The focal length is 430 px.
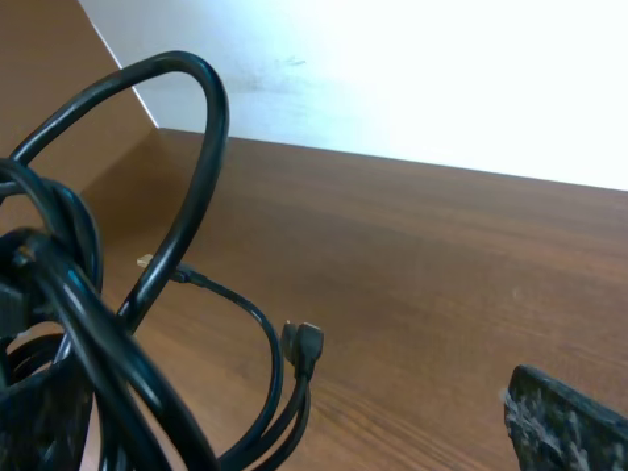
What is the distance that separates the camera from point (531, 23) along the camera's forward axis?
464mm

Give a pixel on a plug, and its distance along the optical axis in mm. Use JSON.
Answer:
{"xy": [306, 342], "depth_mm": 229}

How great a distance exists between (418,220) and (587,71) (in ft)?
0.850

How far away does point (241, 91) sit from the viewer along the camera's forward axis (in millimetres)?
807

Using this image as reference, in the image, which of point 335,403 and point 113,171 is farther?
point 113,171

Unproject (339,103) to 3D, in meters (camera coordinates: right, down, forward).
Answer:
(0.040, -0.216, 0.697)

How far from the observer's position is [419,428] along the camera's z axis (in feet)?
1.370

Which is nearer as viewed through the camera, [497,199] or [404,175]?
[497,199]

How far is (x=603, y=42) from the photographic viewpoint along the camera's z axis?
0.443 metres

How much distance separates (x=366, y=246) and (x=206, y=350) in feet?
0.845

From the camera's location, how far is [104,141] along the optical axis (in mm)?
987

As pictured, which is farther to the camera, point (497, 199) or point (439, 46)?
point (497, 199)

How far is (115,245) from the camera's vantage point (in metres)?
0.778

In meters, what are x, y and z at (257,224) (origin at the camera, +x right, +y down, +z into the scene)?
(-0.094, -0.019, 0.705)

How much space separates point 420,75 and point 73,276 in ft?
1.885

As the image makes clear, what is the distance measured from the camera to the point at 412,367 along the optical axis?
18.22 inches

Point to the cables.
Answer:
(83, 315)

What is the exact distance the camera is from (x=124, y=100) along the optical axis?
3.299 ft

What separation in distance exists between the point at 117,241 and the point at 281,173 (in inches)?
12.94
